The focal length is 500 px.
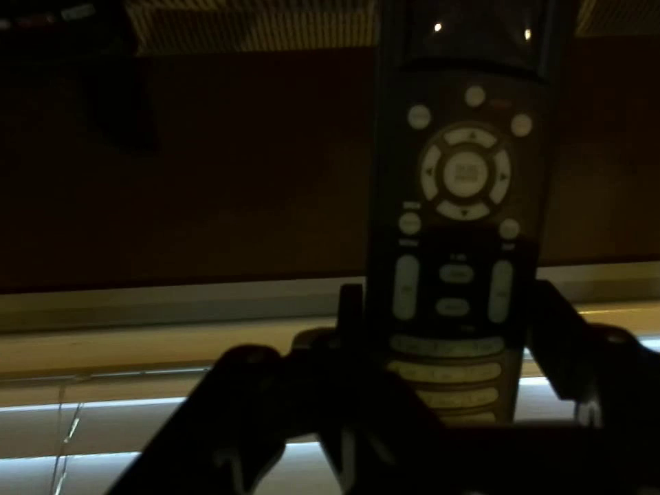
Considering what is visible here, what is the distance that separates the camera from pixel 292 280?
444mm

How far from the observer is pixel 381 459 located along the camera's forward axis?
0.085 meters

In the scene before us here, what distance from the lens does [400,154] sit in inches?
5.06

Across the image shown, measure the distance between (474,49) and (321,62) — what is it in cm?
26.6

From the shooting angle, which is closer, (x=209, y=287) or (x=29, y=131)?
(x=29, y=131)

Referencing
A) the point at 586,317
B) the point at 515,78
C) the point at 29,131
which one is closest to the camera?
the point at 515,78

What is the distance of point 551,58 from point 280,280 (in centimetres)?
34.5

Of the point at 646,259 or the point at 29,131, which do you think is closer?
the point at 29,131

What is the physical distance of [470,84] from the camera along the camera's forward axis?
0.406 ft

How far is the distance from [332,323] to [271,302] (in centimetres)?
5.5

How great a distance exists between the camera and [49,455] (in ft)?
1.458

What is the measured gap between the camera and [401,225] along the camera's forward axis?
132mm

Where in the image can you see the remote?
(460, 206)

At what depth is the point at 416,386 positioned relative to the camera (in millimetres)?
143

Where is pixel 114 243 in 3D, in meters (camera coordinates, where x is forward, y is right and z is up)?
(0.436, -0.182, 0.004)

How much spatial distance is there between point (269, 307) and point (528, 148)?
32.7 centimetres

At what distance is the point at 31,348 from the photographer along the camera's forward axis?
0.436 meters

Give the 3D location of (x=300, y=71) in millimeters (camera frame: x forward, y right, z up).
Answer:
(374, -21, 129)
